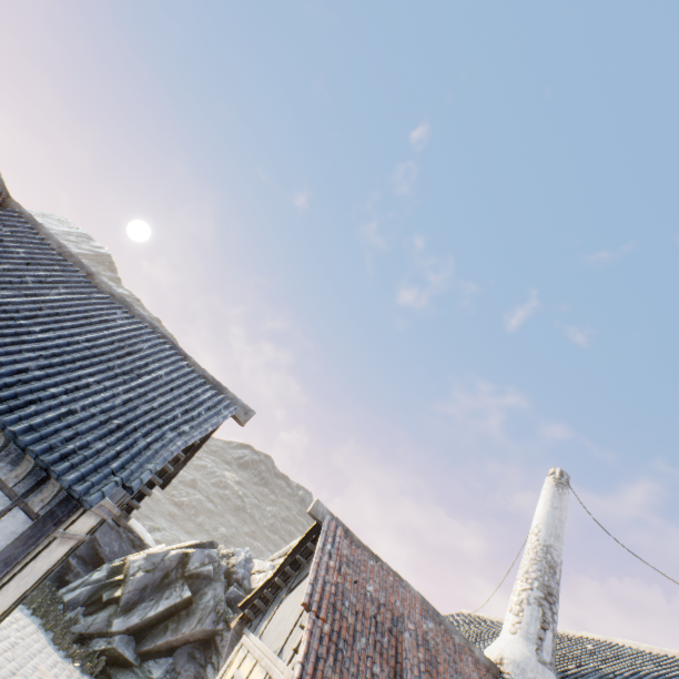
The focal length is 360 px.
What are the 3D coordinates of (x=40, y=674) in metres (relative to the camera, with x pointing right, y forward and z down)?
(-6.80, 8.12, 7.61)

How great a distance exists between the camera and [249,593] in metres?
13.5

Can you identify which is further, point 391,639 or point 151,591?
point 151,591

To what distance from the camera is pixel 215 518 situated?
65.5 meters

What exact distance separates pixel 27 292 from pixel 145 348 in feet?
7.28

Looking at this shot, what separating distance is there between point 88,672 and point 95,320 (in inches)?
400

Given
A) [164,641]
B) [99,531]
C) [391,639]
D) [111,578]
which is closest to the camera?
[391,639]

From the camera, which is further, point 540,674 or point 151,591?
point 151,591

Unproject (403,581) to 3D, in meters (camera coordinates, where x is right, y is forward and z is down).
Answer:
(1.53, 8.62, 5.83)

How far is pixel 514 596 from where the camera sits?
991cm

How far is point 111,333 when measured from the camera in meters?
7.18

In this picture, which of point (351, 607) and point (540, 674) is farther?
point (540, 674)

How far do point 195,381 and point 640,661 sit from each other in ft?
43.8

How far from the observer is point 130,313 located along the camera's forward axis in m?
8.19

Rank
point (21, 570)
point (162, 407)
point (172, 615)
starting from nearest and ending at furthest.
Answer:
point (21, 570)
point (162, 407)
point (172, 615)

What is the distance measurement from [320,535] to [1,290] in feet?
25.6

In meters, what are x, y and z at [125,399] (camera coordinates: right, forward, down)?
(-3.69, 6.11, 1.05)

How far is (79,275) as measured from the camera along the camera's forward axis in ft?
26.3

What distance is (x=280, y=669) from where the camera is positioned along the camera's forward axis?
6006mm

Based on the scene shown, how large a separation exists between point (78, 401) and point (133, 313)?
3227 millimetres

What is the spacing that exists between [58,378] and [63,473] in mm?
1725

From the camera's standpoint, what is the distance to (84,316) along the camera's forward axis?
7.05 metres

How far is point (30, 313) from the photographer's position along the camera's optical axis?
624 centimetres
